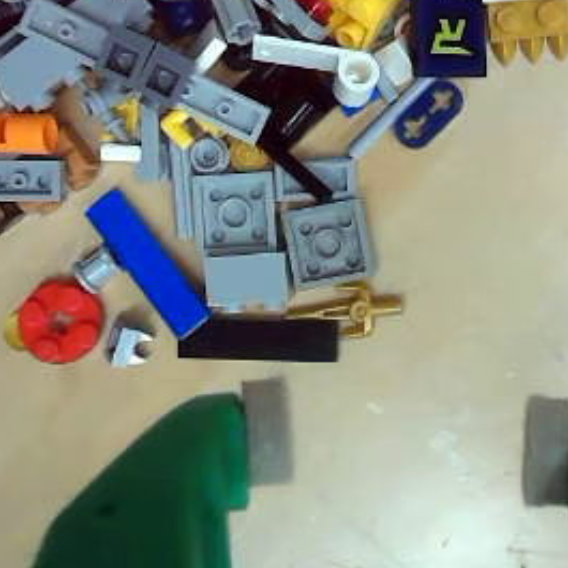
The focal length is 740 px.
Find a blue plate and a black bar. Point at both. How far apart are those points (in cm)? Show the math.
Blue plate: pixel (151, 262), depth ≈ 14.1 cm
Black bar: pixel (256, 337), depth ≈ 14.2 cm
Gap across the image ≈ 2.4 cm
Depth gap = 14.2 − 14.1 = 0.1 cm
Distance = √(gap across the image² + depth gap²) = √(2.4² + 0.1²) = 2.4 cm
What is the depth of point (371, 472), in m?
0.149
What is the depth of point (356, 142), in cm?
14.3
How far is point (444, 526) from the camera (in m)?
0.149
